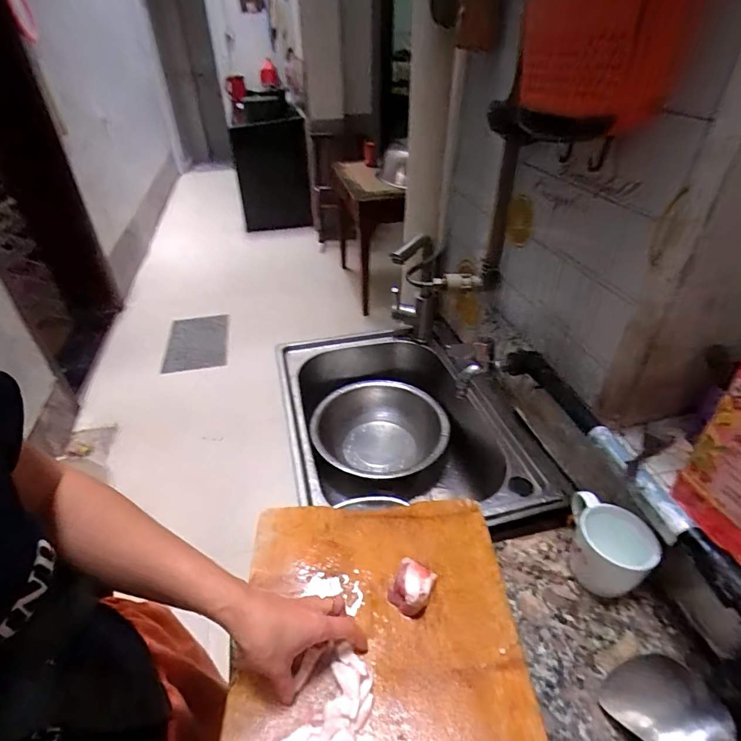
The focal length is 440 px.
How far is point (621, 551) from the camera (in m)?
0.48
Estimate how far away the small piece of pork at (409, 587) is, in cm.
49.4
